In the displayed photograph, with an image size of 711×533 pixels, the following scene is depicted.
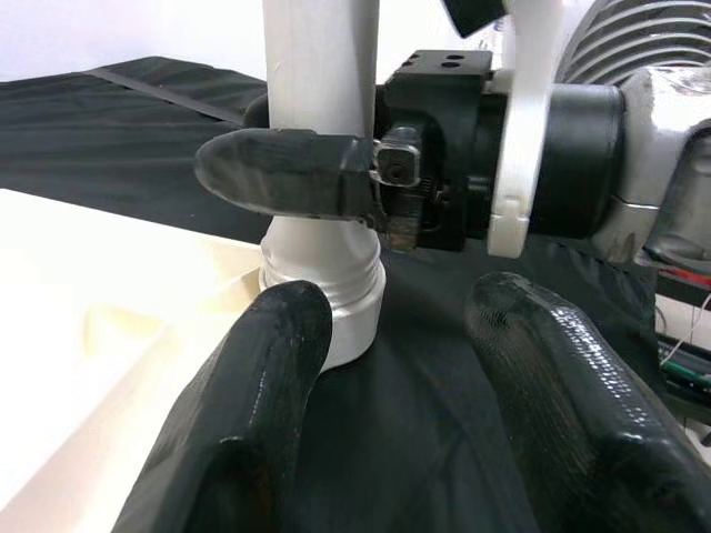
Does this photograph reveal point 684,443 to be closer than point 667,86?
Yes

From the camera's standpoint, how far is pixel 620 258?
12.8 cm

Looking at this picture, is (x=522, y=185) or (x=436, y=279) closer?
(x=522, y=185)

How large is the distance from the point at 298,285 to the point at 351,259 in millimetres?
78

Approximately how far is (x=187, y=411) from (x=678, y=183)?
12.2 cm

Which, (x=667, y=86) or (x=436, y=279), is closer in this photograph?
(x=667, y=86)

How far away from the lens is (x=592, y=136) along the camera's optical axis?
0.383 feet

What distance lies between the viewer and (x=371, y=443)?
166 millimetres

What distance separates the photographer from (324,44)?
125 millimetres

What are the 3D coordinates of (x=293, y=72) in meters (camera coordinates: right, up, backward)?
(-0.019, 0.056, -0.129)

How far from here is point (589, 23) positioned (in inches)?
13.26

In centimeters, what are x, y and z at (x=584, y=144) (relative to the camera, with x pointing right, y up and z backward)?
(6.0, 3.2, -11.7)

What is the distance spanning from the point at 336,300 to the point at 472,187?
7.7cm

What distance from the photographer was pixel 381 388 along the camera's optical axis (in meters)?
0.186

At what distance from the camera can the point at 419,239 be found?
133mm

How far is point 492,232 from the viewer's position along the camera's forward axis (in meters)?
0.120

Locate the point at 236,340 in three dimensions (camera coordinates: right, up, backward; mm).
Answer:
(-19, -12, -70)

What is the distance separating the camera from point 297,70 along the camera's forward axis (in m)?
0.129

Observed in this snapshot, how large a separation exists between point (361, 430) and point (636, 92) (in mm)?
141

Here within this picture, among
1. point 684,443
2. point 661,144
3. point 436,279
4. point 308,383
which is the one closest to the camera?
point 684,443

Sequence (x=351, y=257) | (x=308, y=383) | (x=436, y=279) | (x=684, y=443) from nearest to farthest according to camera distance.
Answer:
(x=684, y=443)
(x=308, y=383)
(x=351, y=257)
(x=436, y=279)

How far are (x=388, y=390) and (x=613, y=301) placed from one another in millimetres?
147

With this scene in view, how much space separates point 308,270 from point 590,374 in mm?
122
